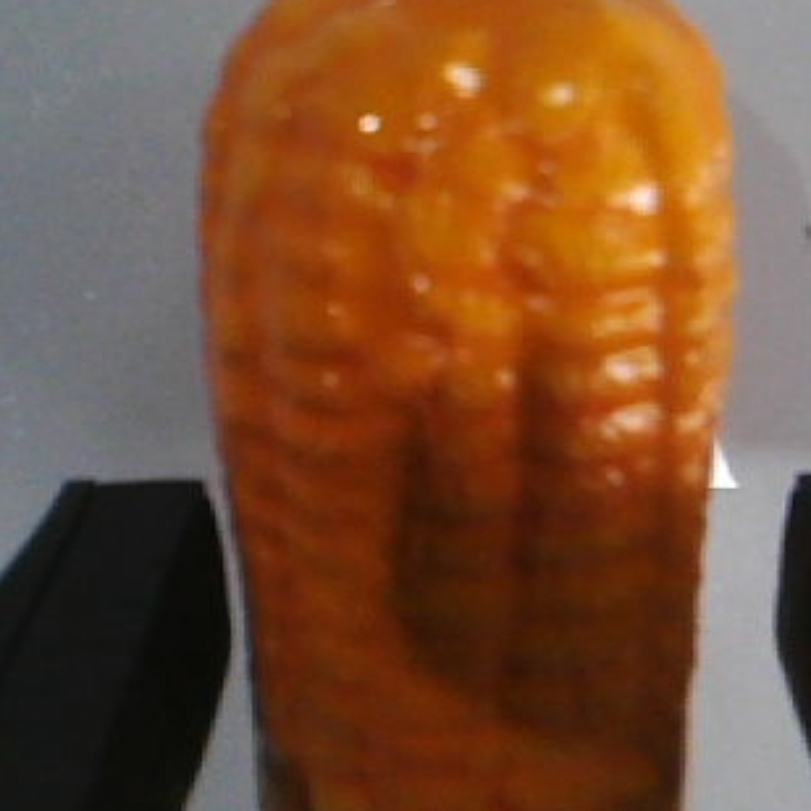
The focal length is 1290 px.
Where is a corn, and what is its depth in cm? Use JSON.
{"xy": [465, 171], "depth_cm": 8.5}
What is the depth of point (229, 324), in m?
0.092
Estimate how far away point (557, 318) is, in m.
0.087
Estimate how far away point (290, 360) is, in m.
0.089
